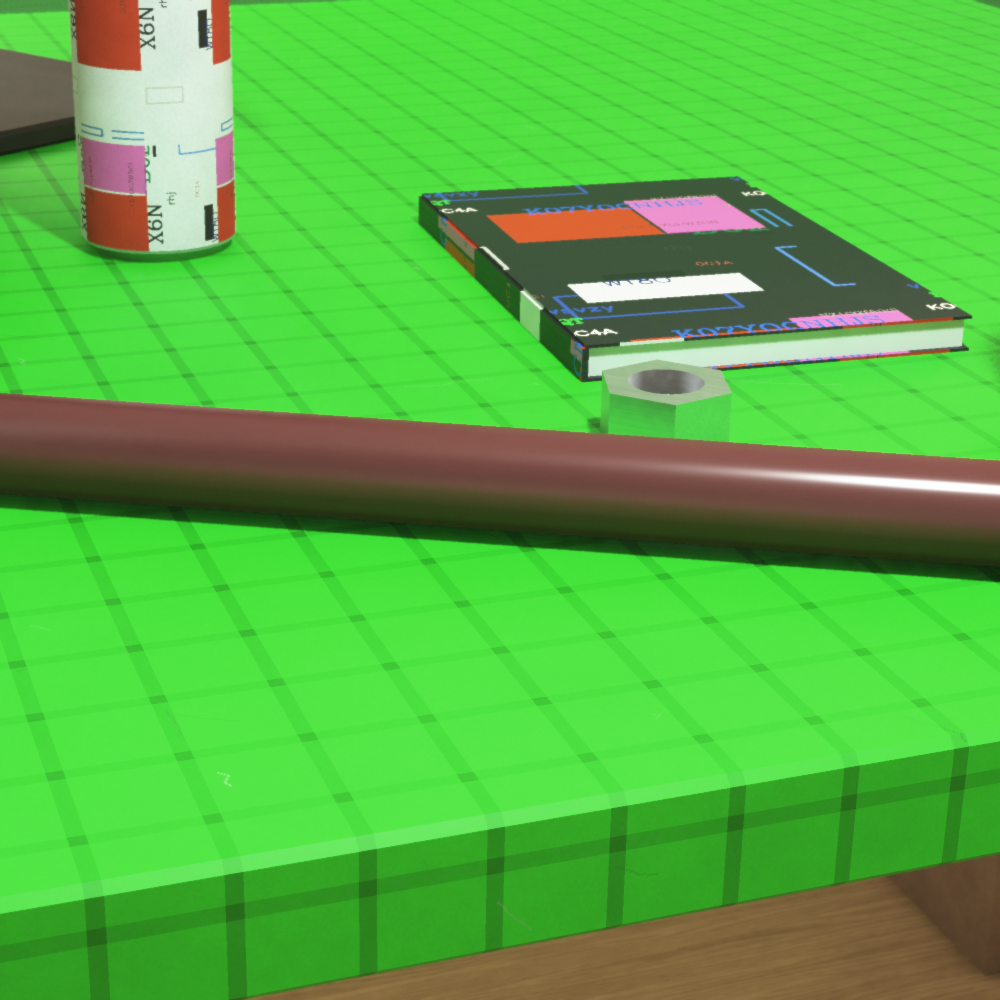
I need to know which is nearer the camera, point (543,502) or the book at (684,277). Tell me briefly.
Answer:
Point (543,502) is the nearer one.
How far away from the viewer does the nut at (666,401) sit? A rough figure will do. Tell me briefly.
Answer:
549 millimeters, roughly.
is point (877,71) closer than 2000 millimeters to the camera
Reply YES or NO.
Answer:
YES
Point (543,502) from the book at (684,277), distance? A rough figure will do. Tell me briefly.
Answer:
Around 201 millimeters.
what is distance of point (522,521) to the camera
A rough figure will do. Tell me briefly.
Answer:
Roughly 499 millimeters.
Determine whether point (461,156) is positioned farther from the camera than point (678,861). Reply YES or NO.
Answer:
YES
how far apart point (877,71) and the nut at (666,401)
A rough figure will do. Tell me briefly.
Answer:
Best guess: 568 millimeters.
